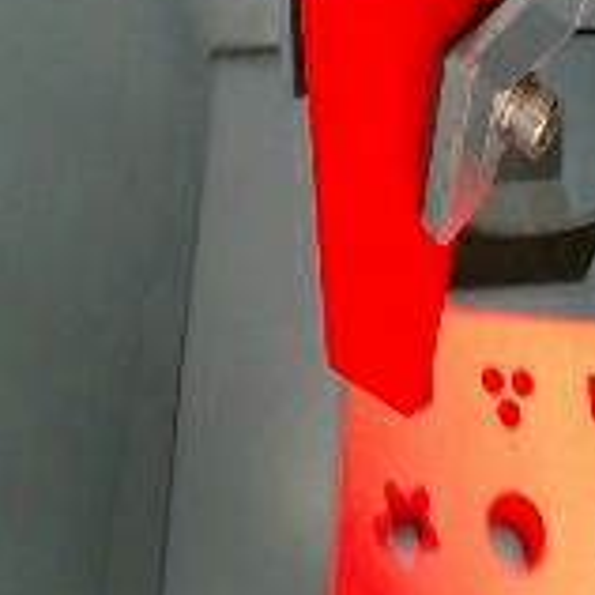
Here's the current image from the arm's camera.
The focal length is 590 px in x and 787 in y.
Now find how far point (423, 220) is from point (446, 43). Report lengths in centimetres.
about 4.0 centimeters
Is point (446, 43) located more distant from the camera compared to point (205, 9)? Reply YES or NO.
NO
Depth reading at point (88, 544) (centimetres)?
about 37.4 centimeters
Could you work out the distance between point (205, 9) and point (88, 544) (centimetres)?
about 39.6 centimeters
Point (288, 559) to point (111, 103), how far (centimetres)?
about 29.8 centimeters
